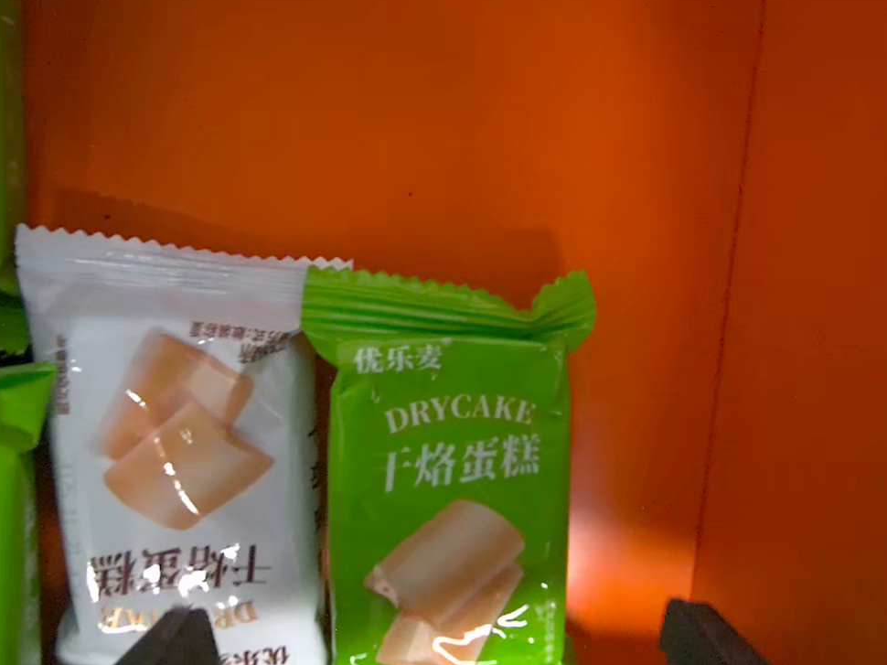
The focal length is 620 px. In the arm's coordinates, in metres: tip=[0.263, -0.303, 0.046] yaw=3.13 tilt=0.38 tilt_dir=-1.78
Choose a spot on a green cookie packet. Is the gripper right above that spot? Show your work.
Green cookie packet: pixel (449, 395)
Going straight down, the gripper lands at: (418, 568)
Error right in the picture ≈ 0.007 m
Error up in the picture ≈ 0.029 m
Picture right, in the arm's axes = (cos(yaw), sin(yaw)) = (cos(3.13), sin(3.13)) = (-1.000, 0.012)
Picture up, in the arm's axes = (-sin(yaw), cos(yaw)) = (-0.012, -1.000)
Move = error right · picture right + error up · picture up = 0.007 · (-1.000, 0.012) + 0.029 · (-0.012, -1.000) = (-0.007, -0.029) m
New position = tip + move = (0.263, -0.303) + (-0.007, -0.029) = (0.256, -0.332) m
Length of the move = √((-0.007)² + (-0.029)²) = 0.030 m
Lined up (within 0.02 m)? 0.030 ≥ 0.02, so no
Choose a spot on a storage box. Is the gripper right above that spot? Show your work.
Storage box: pixel (492, 10)
Going straight down, the gripper lands at: (418, 568)
Error right in the picture ≈ 0.016 m
Error up in the picture ≈ 0.097 m
Picture right, in the arm's axes = (cos(yaw), sin(yaw)) = (cos(3.13), sin(3.13)) = (-1.000, 0.012)
Picture up, in the arm's axes = (-sin(yaw), cos(yaw)) = (-0.012, -1.000)
Move = error right · picture right + error up · picture up = 0.016 · (-1.000, 0.012) + 0.097 · (-0.012, -1.000) = (-0.017, -0.097) m
New position = tip + move = (0.263, -0.303) + (-0.017, -0.097) = (0.246, -0.400) m
Length of the move = √((-0.017)² + (-0.097)²) = 0.098 m
Lined up (within 0.02 m)? 0.098 ≥ 0.02, so no
